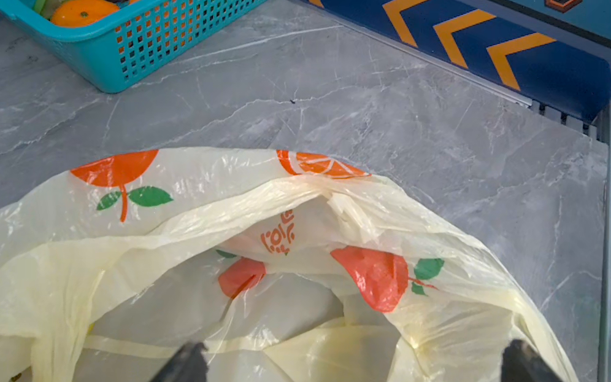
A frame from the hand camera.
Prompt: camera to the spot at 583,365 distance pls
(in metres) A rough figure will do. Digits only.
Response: 0.34

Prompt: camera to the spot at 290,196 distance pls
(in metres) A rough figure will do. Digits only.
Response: 0.23

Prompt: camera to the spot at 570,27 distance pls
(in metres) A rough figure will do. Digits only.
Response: 0.47

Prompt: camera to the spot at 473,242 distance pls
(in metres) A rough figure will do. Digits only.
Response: 0.22

